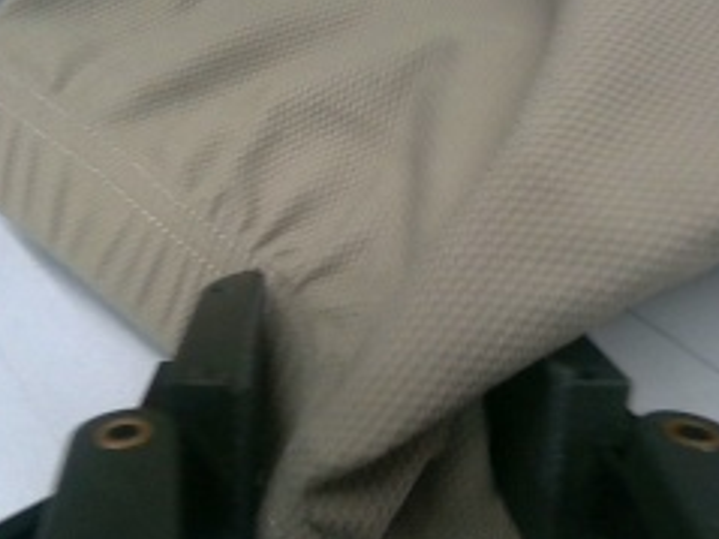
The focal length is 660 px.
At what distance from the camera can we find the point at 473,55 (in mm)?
110

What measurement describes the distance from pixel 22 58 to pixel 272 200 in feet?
0.299

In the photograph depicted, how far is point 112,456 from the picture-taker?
0.063 metres

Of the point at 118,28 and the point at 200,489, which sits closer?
the point at 200,489

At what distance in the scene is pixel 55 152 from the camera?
0.490 feet

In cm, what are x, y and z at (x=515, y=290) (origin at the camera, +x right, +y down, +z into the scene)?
(1.8, 0.2, 7.6)

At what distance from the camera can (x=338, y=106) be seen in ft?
0.399

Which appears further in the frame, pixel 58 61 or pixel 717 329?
pixel 58 61

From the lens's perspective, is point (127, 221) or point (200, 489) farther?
point (127, 221)

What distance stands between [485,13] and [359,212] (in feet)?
0.132

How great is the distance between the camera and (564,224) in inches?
3.13

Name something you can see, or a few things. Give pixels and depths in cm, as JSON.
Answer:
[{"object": "stitched hem", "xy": [76, 182], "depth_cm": 14.5}, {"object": "cloth", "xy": [452, 124], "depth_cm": 10.7}]

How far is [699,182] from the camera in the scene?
0.263 ft

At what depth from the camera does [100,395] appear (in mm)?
135

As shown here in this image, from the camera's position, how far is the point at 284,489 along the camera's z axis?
7.7 cm

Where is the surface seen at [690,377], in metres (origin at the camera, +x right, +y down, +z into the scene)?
(0.050, 0.017, 0.103)

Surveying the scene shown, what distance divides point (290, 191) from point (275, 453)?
2.01 inches
